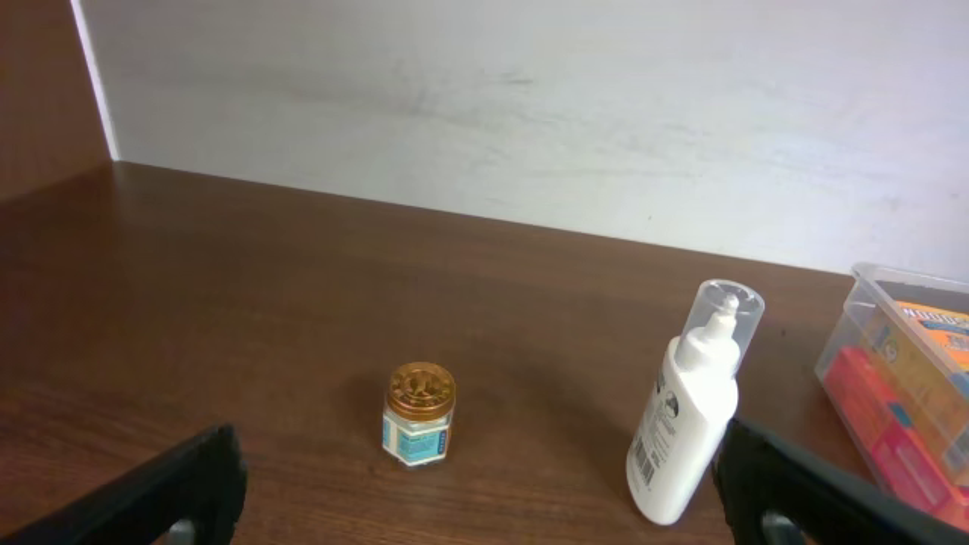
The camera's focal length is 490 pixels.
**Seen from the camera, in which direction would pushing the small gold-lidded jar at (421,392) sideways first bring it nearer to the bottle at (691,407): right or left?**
Right.

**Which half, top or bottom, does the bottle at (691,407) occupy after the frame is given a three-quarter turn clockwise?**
Top.

